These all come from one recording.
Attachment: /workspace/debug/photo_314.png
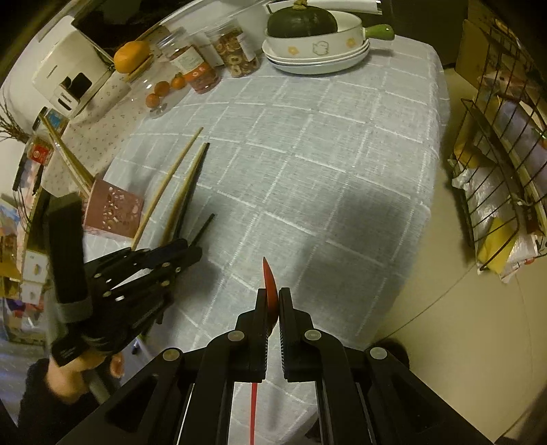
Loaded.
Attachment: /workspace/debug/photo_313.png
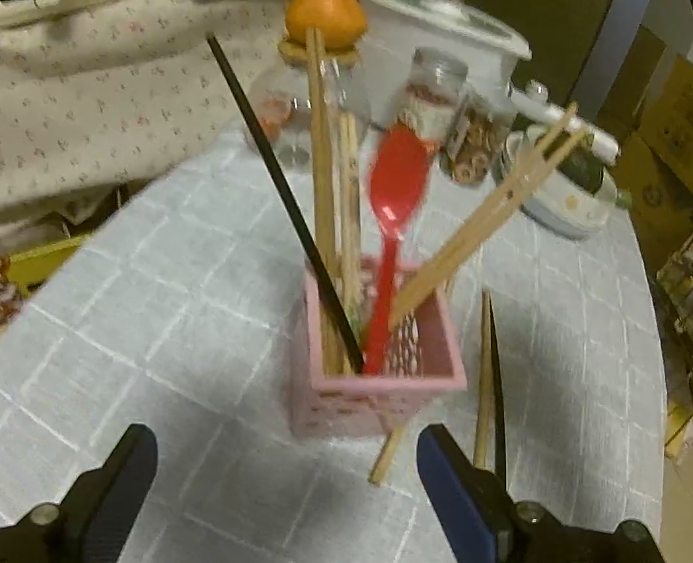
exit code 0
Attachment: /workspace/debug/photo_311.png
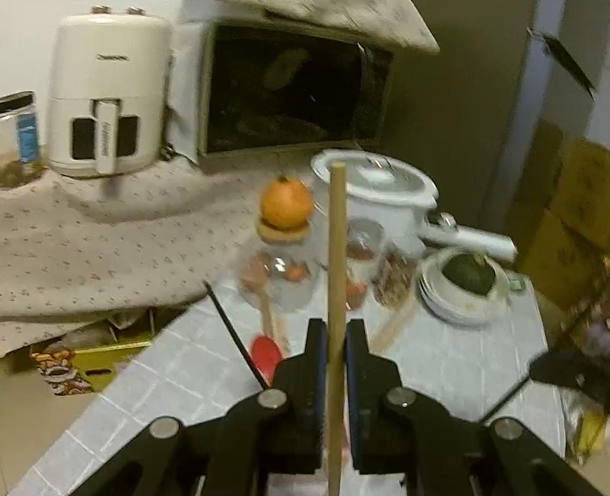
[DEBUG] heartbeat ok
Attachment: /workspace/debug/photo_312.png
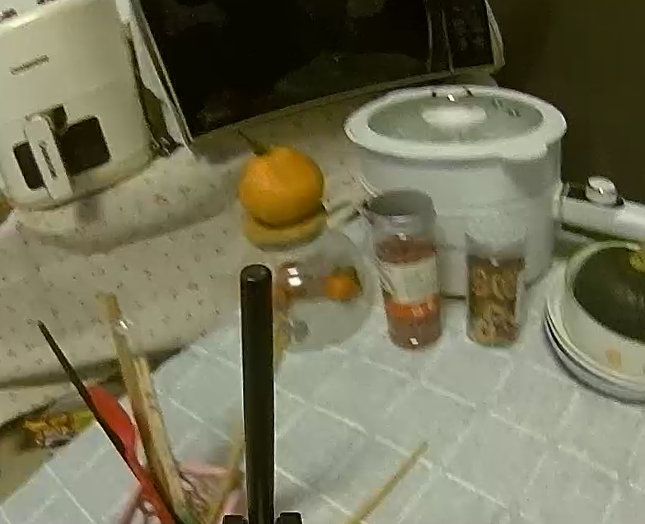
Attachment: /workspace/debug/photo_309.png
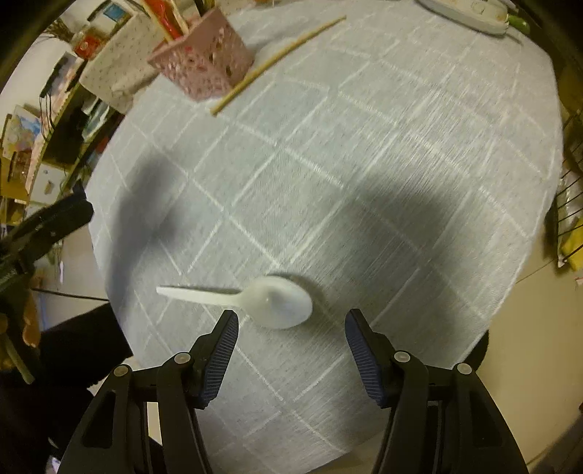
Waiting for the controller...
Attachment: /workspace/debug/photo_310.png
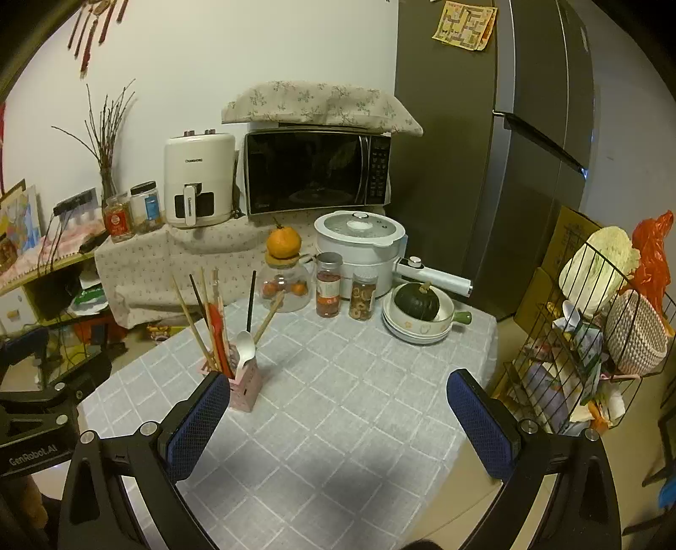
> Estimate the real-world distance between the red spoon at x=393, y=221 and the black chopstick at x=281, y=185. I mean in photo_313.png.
about 52 mm
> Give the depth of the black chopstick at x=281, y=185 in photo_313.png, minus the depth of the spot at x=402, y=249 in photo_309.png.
43 mm
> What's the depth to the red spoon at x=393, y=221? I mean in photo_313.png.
about 181 mm
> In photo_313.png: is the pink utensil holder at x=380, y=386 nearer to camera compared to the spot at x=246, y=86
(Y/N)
Y
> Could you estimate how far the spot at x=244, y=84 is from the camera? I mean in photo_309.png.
about 186 mm
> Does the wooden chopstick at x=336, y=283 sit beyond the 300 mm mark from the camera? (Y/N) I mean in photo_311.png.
N
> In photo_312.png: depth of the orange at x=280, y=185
about 452 mm
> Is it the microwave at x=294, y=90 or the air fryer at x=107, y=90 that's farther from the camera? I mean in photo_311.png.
the microwave
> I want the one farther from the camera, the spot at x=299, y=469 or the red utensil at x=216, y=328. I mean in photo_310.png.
the red utensil at x=216, y=328
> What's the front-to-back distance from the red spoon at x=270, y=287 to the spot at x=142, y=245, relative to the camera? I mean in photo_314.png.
about 144 mm
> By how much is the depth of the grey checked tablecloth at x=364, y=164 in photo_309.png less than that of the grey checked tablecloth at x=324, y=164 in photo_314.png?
56 mm
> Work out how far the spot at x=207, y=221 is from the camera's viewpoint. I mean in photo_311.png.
about 698 mm
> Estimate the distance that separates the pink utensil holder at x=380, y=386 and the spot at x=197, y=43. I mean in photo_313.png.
about 529 mm
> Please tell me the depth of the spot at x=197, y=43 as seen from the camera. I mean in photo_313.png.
about 472 mm
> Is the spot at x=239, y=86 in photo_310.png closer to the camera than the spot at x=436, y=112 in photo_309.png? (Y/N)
N
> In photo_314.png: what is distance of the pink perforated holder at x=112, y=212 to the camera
about 227 mm
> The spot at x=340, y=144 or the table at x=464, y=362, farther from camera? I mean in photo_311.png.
the spot at x=340, y=144
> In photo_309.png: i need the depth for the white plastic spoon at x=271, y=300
about 154 mm
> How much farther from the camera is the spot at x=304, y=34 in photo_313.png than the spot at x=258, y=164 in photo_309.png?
157 mm
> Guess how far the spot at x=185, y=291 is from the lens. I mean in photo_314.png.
about 221 mm
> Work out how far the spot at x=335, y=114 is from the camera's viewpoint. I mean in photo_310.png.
about 591 mm
